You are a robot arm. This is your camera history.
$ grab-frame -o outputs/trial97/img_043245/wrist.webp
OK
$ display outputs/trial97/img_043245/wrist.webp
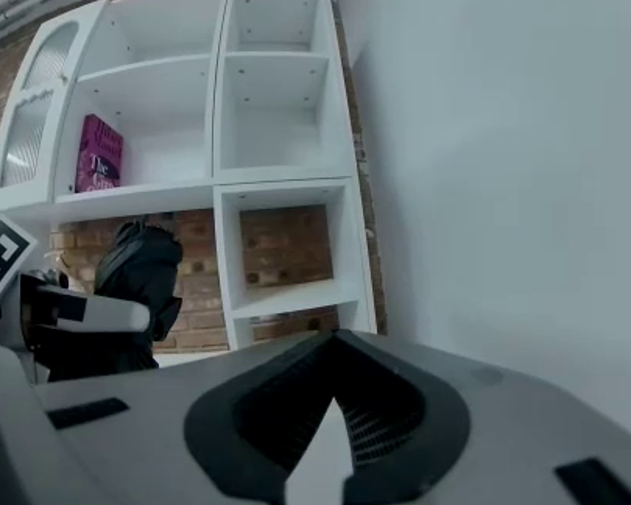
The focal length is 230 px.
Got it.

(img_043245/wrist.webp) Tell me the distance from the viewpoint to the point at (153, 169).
61.9 cm.

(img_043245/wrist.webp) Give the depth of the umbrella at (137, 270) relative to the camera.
20.5 cm.

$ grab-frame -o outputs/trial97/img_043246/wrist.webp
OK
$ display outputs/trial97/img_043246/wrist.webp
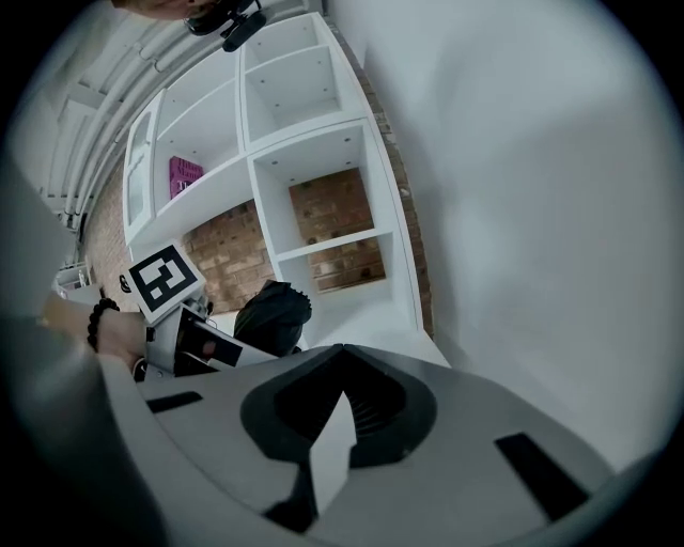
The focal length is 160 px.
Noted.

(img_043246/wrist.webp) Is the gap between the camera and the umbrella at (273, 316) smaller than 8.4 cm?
No.

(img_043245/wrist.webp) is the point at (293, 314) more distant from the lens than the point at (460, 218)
Yes.

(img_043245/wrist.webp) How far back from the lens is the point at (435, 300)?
54.0 cm.

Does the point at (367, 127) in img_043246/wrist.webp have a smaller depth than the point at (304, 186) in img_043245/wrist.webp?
Yes.

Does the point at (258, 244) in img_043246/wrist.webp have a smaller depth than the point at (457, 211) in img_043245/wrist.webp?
No.

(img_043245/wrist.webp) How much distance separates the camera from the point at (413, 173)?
55.4 cm.

